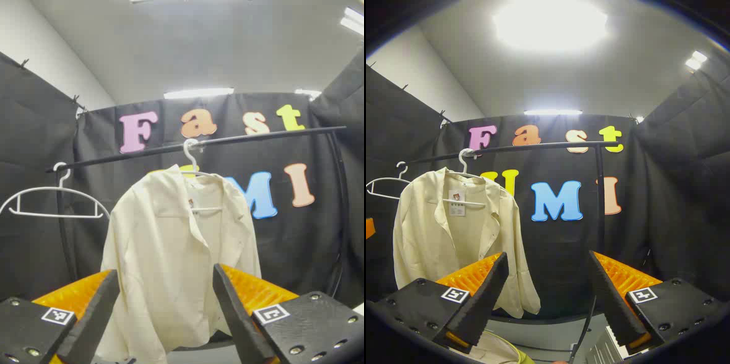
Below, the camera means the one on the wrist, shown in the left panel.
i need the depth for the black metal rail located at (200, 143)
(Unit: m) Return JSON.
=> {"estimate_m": 0.53}
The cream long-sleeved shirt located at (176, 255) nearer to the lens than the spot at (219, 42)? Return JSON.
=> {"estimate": true}
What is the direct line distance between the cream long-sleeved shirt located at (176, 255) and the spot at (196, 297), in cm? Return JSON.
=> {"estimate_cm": 15}
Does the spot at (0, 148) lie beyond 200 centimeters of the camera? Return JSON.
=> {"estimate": false}
